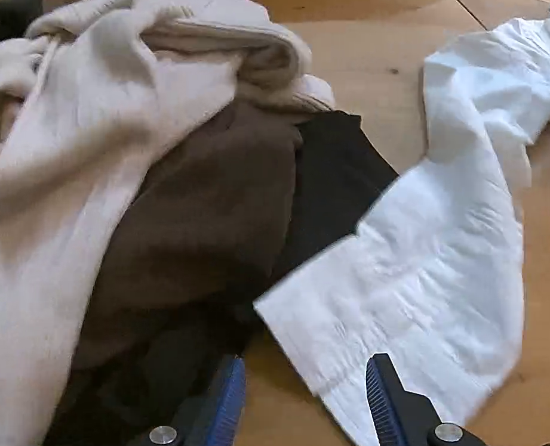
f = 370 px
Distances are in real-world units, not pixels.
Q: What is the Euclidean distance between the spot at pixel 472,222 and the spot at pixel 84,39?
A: Roughly 0.259 meters.
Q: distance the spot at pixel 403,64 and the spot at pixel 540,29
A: Roughly 0.270 meters.
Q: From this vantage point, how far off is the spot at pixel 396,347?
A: Roughly 0.163 meters.
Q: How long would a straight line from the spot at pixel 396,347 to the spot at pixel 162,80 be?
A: Roughly 0.182 meters.
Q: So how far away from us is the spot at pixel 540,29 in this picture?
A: Roughly 0.348 meters.
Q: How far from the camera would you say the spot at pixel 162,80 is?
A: Roughly 0.182 meters.
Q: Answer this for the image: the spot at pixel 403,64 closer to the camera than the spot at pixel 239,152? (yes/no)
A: No.
